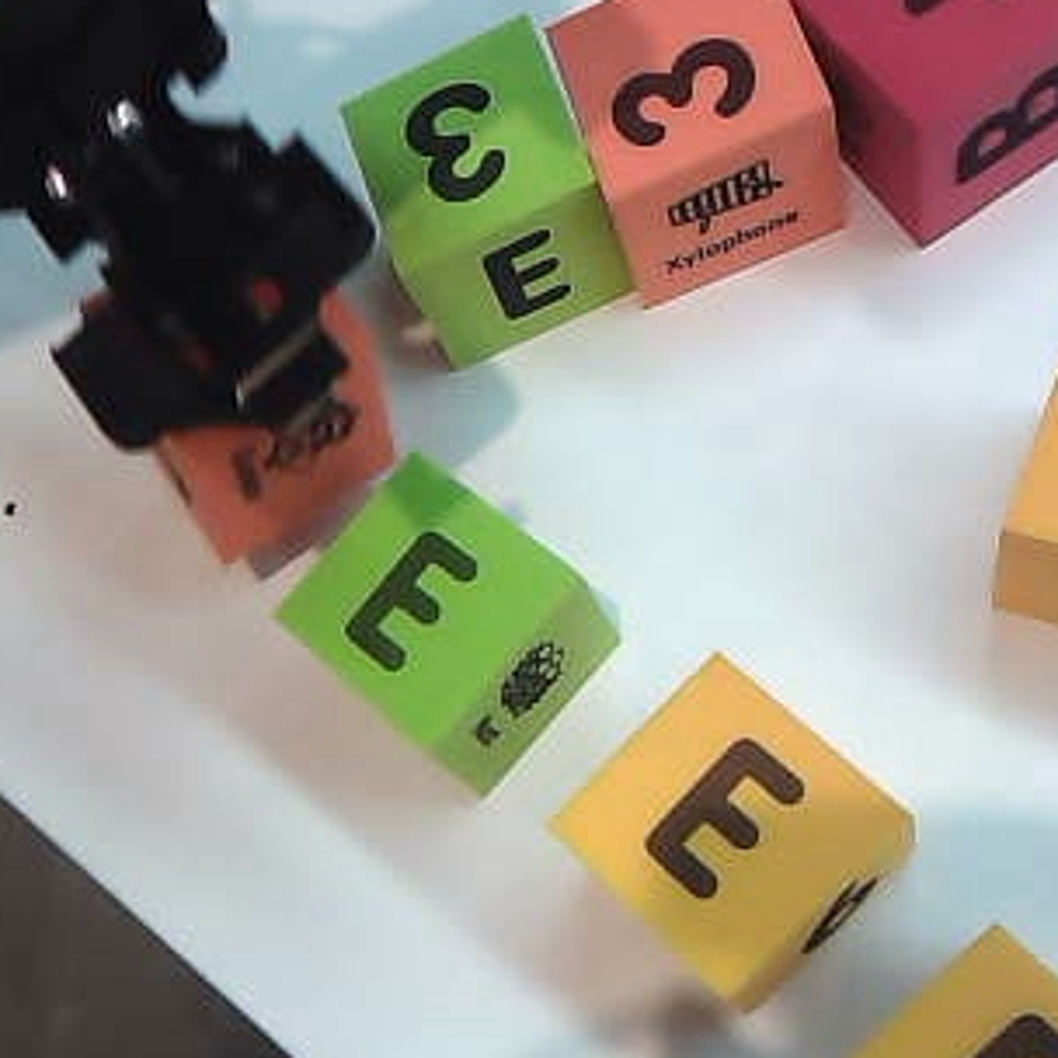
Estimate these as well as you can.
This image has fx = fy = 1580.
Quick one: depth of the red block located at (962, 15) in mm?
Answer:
About 333mm.
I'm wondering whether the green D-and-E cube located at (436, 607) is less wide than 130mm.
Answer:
Yes.
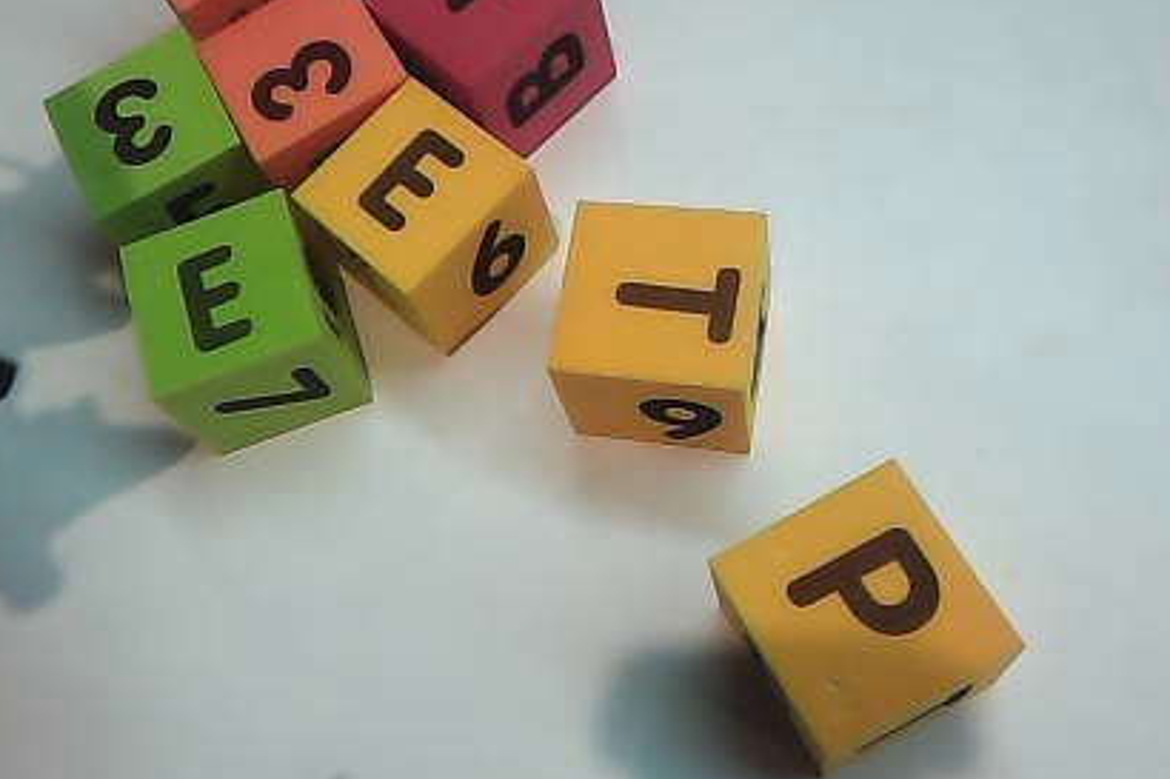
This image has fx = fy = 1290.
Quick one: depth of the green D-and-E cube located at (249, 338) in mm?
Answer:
About 355mm.
